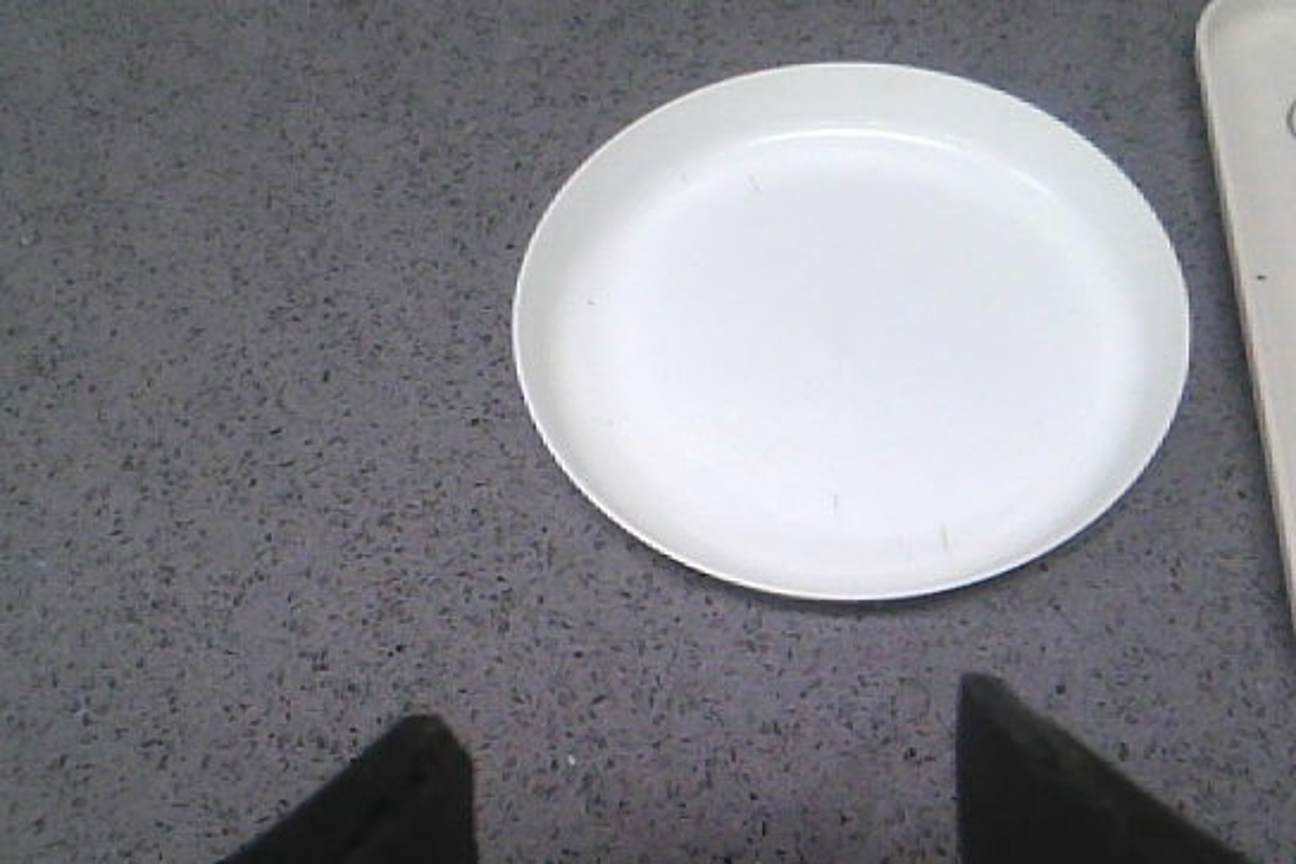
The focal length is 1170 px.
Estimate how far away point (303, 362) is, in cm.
35.0
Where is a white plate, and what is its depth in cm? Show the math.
Pixel: (851, 315)
Edges: (515, 332), (1187, 332)
Size in the image = 1187 - 515 = 672 px
Actual size: about 18.3 cm
Distance from the camera = focal length * actual size / size in the image = 1170 * 18.3 / 672 = 31.9 cm
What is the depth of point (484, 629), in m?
0.305
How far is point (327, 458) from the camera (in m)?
0.333
